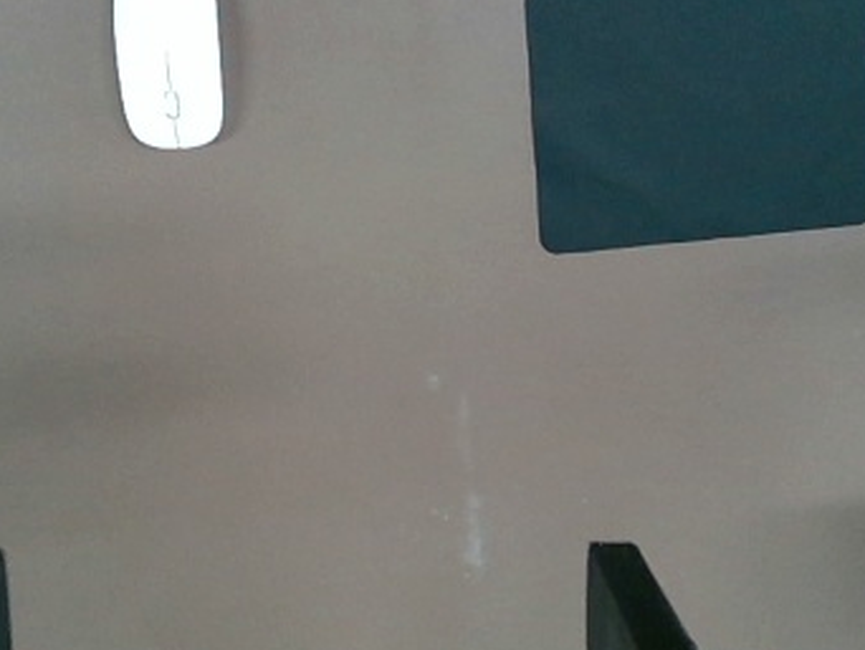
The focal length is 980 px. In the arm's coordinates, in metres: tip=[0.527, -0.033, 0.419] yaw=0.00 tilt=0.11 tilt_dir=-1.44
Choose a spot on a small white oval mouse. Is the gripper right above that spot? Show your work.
Small white oval mouse: at (168, 31)
Going straight down, the gripper lands at: (336, 156)
Offset right in the image ≈ -0.095 m
Offset up in the image ≈ 0.076 m
Image right, in the arm's axes = (cos(yaw), sin(yaw)) = (cos(0.00), sin(0.00)) = (1.000, 0.000)
Image up, in the arm's axes = (-sin(yaw), cos(yaw)) = (0.000, 1.000)
Move = offset right × image right + offset up × image up = -0.095 × (1.000, 0.000) + 0.076 × (0.000, 1.000) = (-0.095, 0.076) m
Target = tip + move = (0.527, -0.033) + (-0.095, 0.076) = (0.432, 0.043) m
Distance to move = √((-0.095)² + 0.076²) = 0.122 m
Lined up (within 0.02 m)? 0.122 ≥ 0.02, so no
